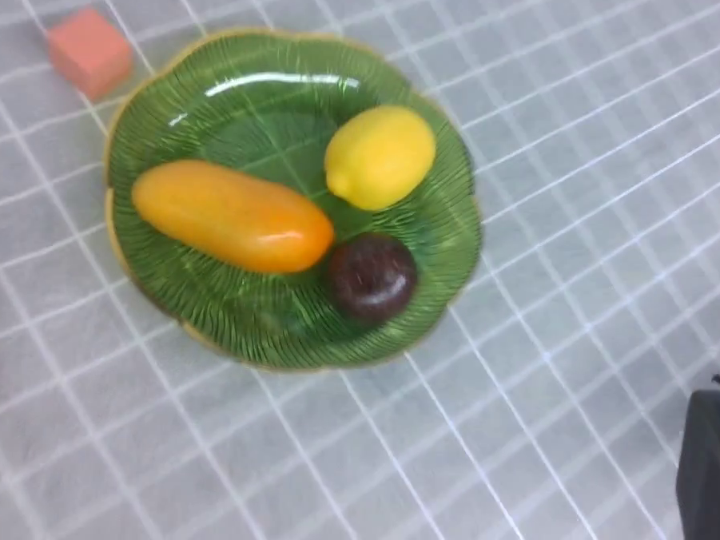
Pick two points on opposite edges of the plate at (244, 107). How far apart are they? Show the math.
True size ≈ 25.0 cm
Edge pixels: (150, 80), (436, 322)
Apparent size = √((436 - 150)² + (322 - 80)²) = 375 px
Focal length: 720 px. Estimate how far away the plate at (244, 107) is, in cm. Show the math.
Distance from the camera = focal length × true size / apparent size = 720 × 25.0 / 375 = 48.0 cm
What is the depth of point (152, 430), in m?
0.445
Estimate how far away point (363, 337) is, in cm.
49.0
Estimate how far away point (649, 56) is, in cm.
75.6
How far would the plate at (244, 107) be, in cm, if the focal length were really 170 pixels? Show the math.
Distance from the camera = focal length × true size / apparent size = 170 × 25.0 / 375 = 11.3 cm
